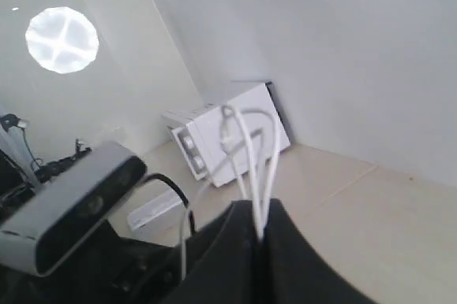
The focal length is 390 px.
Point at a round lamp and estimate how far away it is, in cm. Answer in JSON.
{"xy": [61, 40], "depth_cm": 196.1}
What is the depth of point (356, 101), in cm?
94.4
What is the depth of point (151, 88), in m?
2.132
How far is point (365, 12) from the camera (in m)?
0.784
